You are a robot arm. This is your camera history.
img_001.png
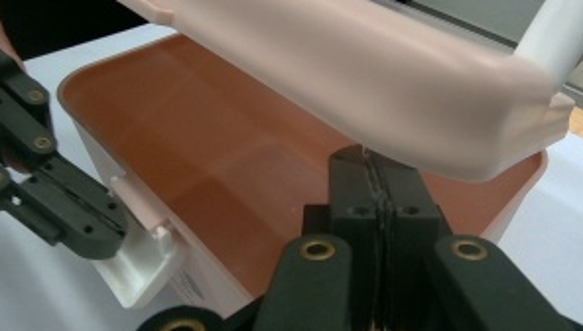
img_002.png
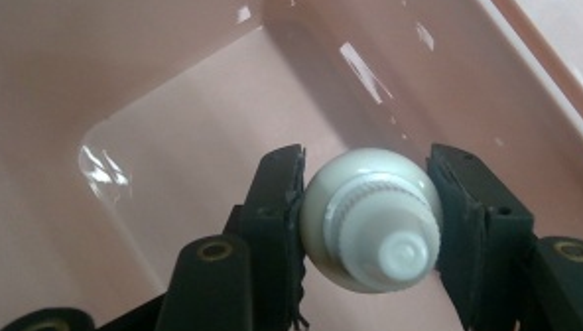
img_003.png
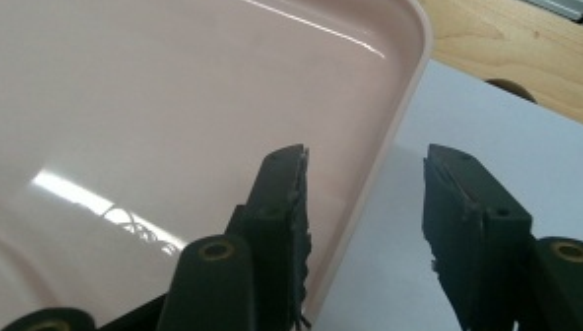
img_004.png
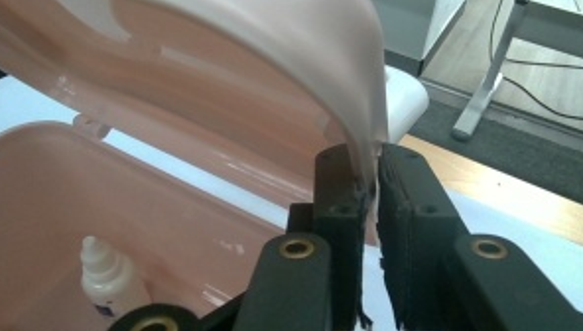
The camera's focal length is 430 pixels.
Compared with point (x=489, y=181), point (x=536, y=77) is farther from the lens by 130.2 cm.
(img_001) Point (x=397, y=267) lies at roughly 7.7 cm from the camera.
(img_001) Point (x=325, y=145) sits 35.9 cm from the camera.
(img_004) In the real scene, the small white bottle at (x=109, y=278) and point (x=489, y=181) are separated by 36.6 cm, point to point.
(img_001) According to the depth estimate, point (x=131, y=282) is 18.2 cm from the camera.
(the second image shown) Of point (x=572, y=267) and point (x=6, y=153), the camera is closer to point (x=572, y=267).
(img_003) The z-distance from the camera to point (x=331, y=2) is 15.2 cm.
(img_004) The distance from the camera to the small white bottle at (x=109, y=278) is 26.3 cm.
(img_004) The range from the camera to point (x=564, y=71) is 178.3 cm.
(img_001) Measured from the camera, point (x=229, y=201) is 34.0 cm away.
